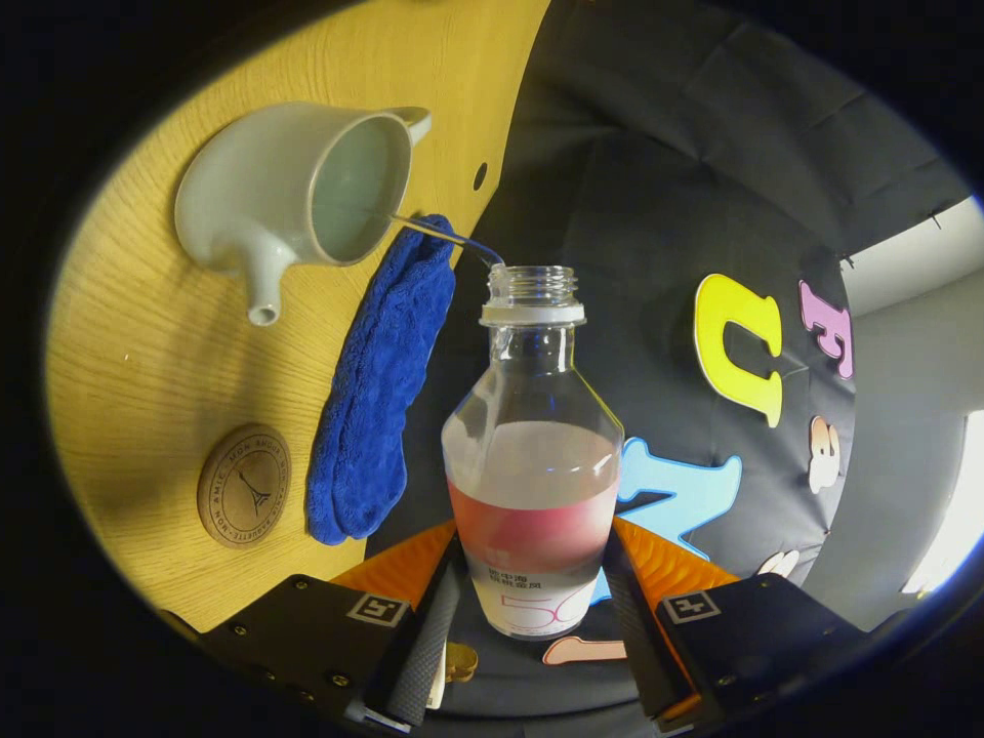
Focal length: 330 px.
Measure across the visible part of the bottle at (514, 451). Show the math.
Real span ≈ 5.1 cm
Opposite edges: (443, 449), (620, 455)
Span in pixels = sqrt((620 - 443)^2 + (455 - 449)^2) = 177 px
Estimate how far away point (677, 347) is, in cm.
57.9
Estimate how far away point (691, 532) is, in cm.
50.5
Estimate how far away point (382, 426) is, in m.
0.311
